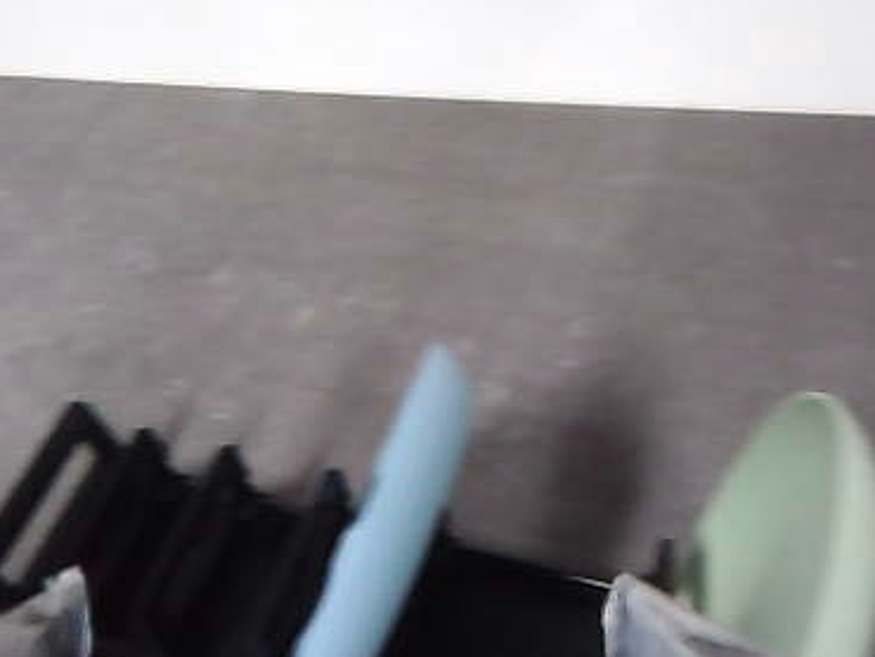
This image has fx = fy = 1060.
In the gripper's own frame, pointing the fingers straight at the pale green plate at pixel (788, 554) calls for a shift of 175 millimetres to the right and 139 millimetres down.
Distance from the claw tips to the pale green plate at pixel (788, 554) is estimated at 343 millimetres.
